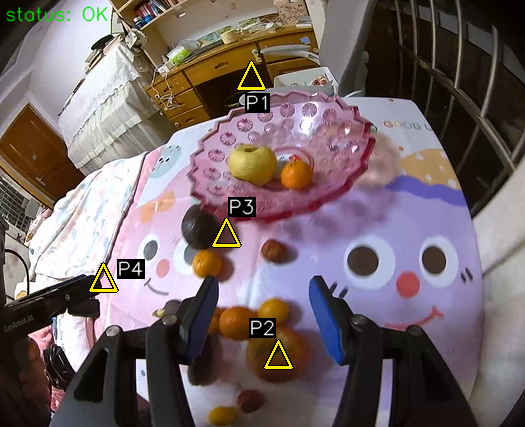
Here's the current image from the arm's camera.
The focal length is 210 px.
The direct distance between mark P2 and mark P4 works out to 71.8 cm.
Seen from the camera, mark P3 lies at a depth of 30.3 cm.
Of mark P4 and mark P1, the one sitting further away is mark P1.
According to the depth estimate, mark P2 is 15.1 cm from the camera.
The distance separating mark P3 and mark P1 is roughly 151.3 cm.
